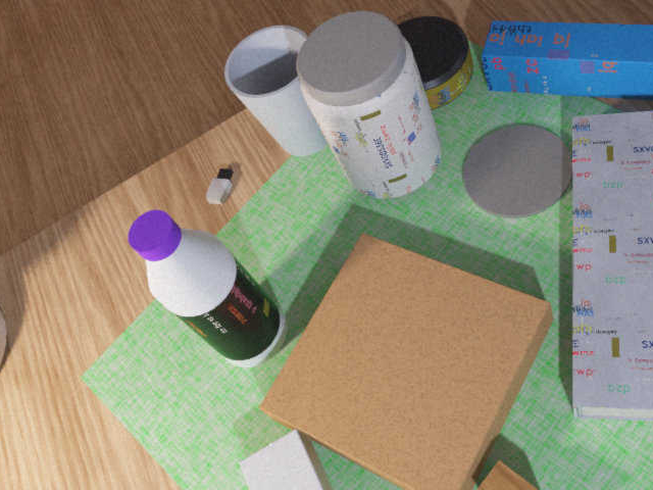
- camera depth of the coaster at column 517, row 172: 620 millimeters
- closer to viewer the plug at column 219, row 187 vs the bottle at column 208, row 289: the bottle
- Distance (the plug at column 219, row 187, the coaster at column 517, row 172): 260 millimeters
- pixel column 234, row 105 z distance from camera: 1974 millimeters
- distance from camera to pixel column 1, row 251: 1977 millimeters
